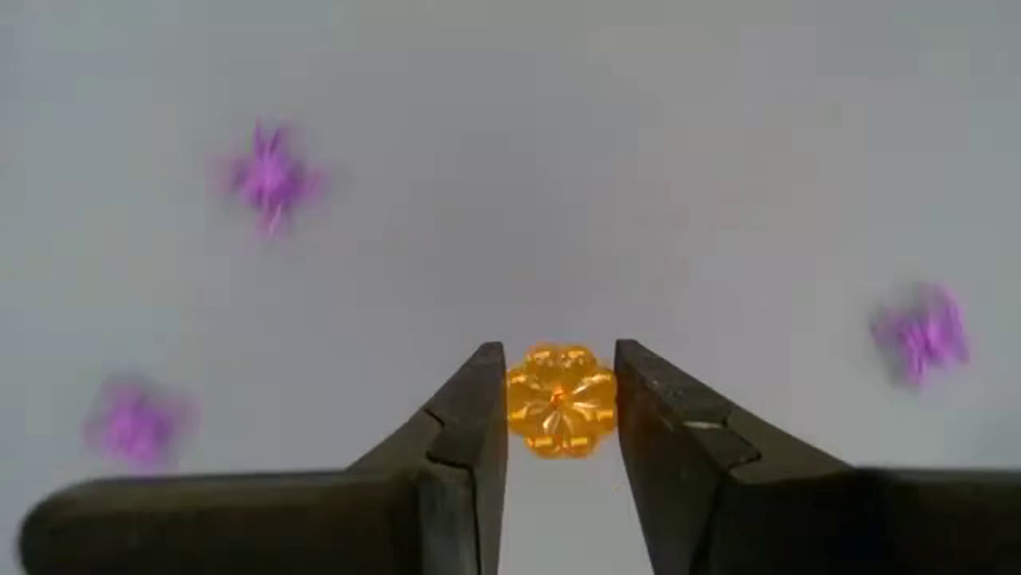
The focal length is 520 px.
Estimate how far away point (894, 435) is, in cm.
16.6
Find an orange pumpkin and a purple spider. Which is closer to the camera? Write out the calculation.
Orange pumpkin: at (562, 388), depth ≈ 9.9 cm
Purple spider: at (919, 333), depth ≈ 15.9 cm
Compare the depths: 9.9 < 15.9
Closer: orange pumpkin
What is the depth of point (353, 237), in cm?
15.2
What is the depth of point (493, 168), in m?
0.150
